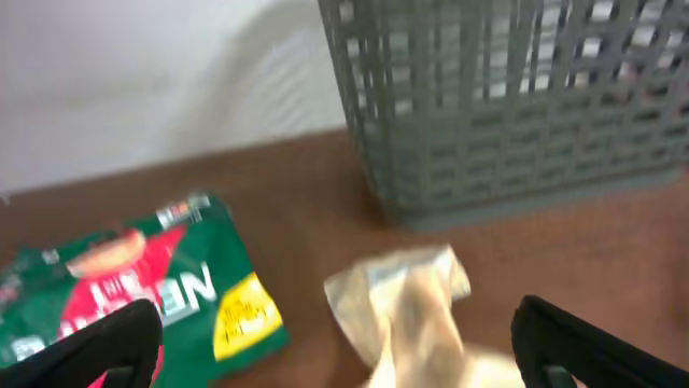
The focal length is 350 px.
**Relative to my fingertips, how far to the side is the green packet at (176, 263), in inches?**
5.2 in left.

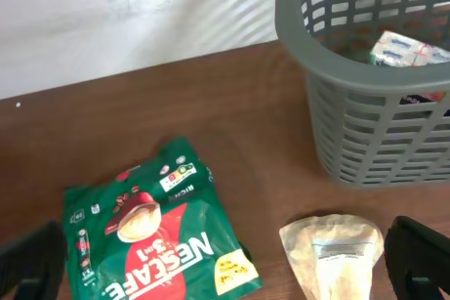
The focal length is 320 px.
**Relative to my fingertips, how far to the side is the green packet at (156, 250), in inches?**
3.5 in left.

